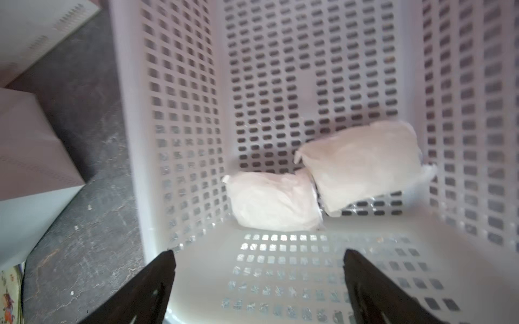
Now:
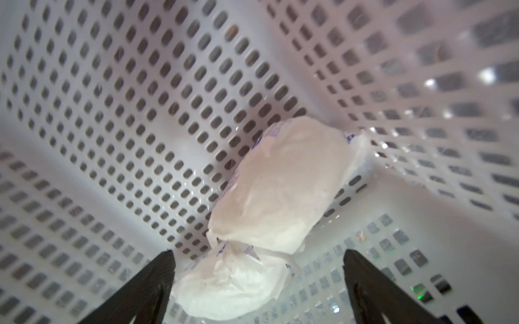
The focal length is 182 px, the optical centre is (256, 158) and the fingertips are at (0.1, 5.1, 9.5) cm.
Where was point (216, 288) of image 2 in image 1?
[276, 188]
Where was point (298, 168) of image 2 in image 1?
[390, 150]
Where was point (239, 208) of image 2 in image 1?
[332, 150]
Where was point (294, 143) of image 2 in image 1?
[398, 135]
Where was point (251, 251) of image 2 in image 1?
[314, 184]
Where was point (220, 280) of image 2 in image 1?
[283, 185]
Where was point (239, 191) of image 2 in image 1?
[337, 141]
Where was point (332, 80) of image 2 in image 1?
[437, 121]
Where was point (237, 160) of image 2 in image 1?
[332, 130]
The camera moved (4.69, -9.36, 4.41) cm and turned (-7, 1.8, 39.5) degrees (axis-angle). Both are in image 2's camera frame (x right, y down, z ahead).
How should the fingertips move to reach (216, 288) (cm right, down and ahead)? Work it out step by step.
In image 1: (276, 188)
Lens distortion: small
With the camera's turn undone = (276, 188) rotated by (7, -1.8, -39.5) degrees = (278, 150)
Parallax in y = 150 − 288 = -138 px
Pixels from centre = 150 − 158 = -8 px
Depth = (focal length × move down − pixels from centre × move ahead) ÷ parallax = (182 × (-9.36) − (-8) × 4.41) ÷ (-138) = (-1703.52 − (-35.28)) ÷ (-138) = -1668.24 ÷ (-138) = 12.1 cm
Right of the camera ≈ -2.6 cm
Down from the camera ≈ 8.1 cm
From the fingertips = (right, down, depth) − fingertips = (-2.6, 8.1, 12.1) − (0.1, 5.1, 9.5) = (-2.7, 3.0, 2.6) cm
If I closed now, would that point be between the fingertips? no
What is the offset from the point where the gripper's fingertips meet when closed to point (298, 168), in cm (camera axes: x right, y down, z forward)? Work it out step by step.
In image 1: (390, 150)
Lens distortion: small
With the camera's turn undone = (390, 150) rotated by (7, -1.8, -39.5) degrees = (344, 46)
Parallax in y = 46 − 168 = -122 px
Pixels from centre = 46 − 158 = -112 px
Depth = (focal length × move down − pixels from centre × move ahead) ÷ parallax = (182 × (-9.36) − (-112) × 4.41) ÷ (-122) = (-1703.52 − (-493.92)) ÷ (-122) = -1209.6 ÷ (-122) = 9.9 cm
Right of the camera = (x − centre x) × depth ÷ focal length = (298 − 256) × 9.9 ÷ 182 = 2.3 cm
Down from the camera = (y − centre y) × depth ÷ focal length = (168 − 158) × 9.9 ÷ 182 = 0.5 cm
From the fingertips = (right, down, depth) − fingertips = (2.3, 0.5, 9.9) − (0.1, 5.1, 9.5) = (2.2, -4.6, 0.4) cm
If I closed now, would that point be between the fingertips? no
